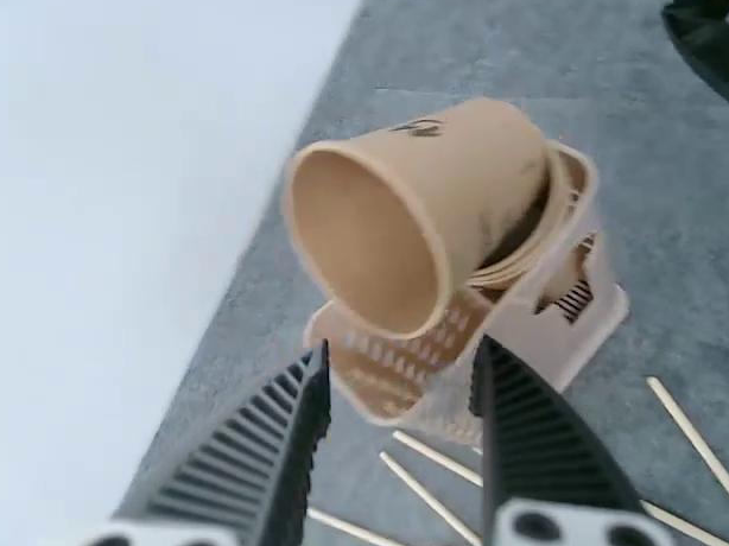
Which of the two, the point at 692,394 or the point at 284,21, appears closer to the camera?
the point at 692,394

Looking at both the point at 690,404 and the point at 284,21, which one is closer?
the point at 690,404

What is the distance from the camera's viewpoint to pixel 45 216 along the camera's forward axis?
0.417 m

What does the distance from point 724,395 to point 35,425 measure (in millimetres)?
502

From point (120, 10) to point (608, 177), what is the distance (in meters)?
0.400

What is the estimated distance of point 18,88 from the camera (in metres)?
0.387

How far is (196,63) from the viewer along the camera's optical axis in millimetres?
485

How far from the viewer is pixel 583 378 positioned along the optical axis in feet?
1.153

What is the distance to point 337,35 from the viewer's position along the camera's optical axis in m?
0.601

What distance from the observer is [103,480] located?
50.1 cm

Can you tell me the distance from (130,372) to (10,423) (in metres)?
0.099

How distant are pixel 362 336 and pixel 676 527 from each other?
20.4cm

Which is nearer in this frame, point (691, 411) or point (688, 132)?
point (691, 411)

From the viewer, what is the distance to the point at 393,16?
0.617 metres

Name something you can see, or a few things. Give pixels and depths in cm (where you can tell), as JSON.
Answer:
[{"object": "top cup", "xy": [423, 214]}, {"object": "tan perforated basket", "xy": [547, 331], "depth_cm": 27.5}]

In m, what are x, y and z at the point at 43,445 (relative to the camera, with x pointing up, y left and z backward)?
(-0.146, 0.271, -0.454)

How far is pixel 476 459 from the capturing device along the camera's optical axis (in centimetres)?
36.2

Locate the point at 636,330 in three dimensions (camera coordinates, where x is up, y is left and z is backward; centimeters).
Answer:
(-3.7, -17.6, -34.6)
